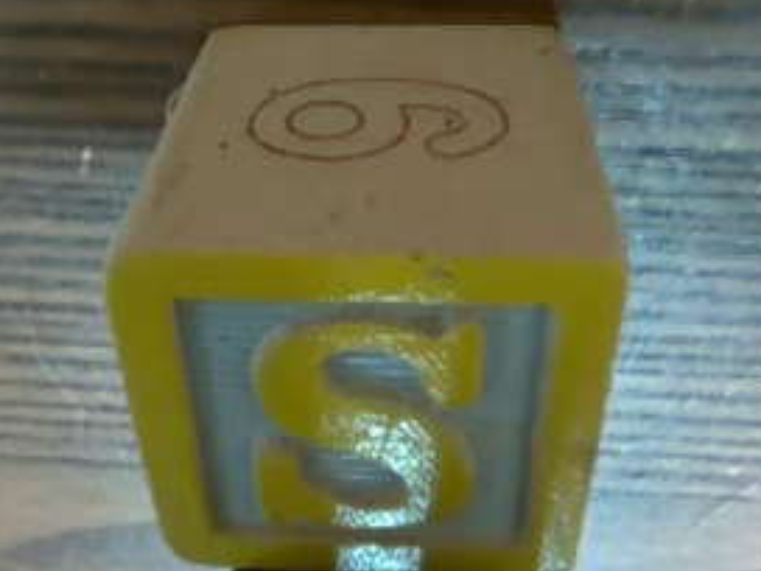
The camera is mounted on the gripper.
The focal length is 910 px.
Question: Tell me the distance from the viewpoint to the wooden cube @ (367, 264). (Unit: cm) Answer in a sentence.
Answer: The range from the camera to the wooden cube @ (367, 264) is 5.5 centimeters.

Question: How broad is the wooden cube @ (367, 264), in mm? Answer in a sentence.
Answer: For the wooden cube @ (367, 264), the width is 32 millimeters.

